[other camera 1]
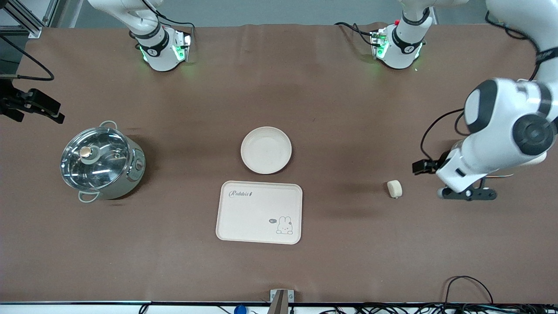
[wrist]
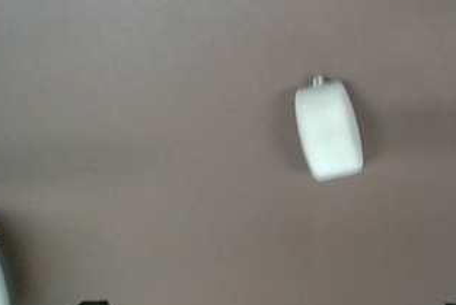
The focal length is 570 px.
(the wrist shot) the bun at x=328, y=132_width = 0.040 m
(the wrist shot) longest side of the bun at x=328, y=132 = 0.070 m
